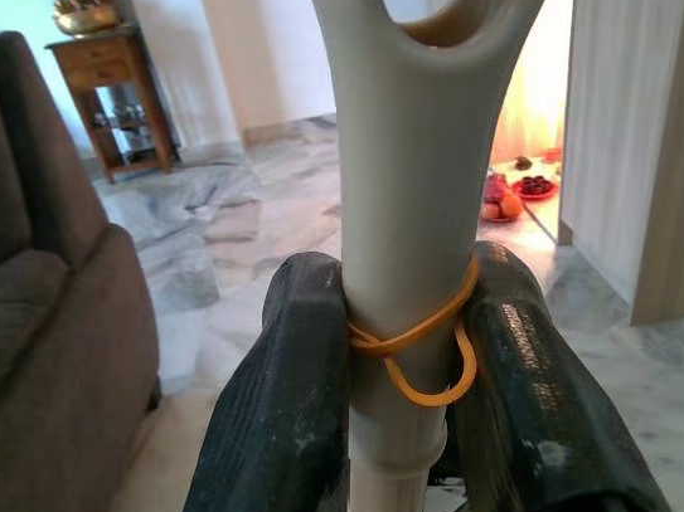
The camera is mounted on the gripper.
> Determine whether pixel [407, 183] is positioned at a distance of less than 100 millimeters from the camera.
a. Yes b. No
a
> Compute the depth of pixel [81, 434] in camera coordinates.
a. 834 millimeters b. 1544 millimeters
a
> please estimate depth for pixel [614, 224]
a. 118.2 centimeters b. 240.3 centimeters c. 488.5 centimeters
a
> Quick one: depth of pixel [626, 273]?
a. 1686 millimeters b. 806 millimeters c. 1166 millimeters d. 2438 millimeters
c
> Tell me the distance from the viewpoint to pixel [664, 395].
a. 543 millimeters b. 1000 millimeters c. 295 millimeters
b
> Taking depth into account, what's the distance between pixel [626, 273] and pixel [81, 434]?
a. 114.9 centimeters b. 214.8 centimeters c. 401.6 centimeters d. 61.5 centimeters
a
